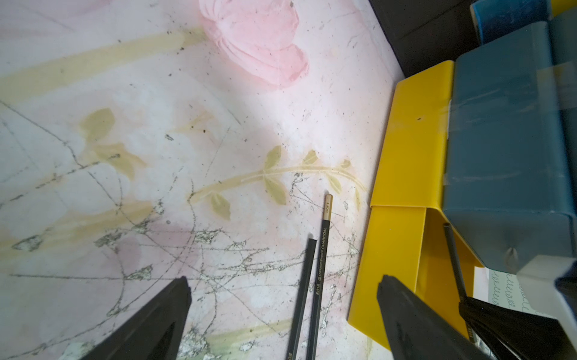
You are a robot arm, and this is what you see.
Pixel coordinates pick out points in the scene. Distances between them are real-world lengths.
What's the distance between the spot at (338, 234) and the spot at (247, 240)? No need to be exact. I get 0.11m.
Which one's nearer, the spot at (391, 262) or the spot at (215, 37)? That would be the spot at (215, 37).
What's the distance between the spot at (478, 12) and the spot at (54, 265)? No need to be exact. Around 0.44m, point to point.
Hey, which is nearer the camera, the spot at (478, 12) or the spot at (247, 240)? That's the spot at (247, 240).
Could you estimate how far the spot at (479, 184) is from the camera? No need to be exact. Somewhere near 0.18m.
